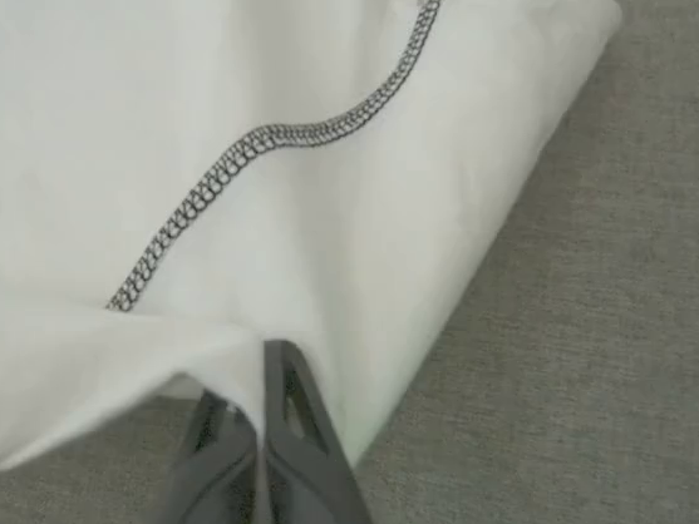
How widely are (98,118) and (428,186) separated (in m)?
0.108

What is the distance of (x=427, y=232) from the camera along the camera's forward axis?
148 mm

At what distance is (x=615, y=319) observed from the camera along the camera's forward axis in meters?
0.181

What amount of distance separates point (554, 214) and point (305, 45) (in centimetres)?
8.9

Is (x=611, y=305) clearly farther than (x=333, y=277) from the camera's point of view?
Yes

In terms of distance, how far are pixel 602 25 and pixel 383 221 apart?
0.346 feet

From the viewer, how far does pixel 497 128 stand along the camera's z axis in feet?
0.533

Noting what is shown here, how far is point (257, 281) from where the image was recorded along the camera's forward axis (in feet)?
0.421

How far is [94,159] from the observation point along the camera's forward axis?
0.182 meters

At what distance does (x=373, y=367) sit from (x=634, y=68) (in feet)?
0.478

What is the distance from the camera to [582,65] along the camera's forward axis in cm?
19.1

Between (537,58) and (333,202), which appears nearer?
(333,202)

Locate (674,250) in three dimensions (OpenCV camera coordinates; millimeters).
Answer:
(90, -3, 188)

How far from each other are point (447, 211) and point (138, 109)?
104 mm

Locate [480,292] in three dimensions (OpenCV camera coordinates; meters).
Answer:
(0.036, 0.009, 0.185)

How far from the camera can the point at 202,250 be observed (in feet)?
0.441

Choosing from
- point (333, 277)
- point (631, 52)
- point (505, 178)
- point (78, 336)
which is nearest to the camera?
point (78, 336)

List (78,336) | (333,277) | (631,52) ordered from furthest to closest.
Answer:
(631,52) → (333,277) → (78,336)

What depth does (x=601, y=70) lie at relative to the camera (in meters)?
0.215

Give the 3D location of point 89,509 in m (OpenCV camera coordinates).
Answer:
(-0.074, 0.071, 0.166)

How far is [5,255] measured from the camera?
0.166m
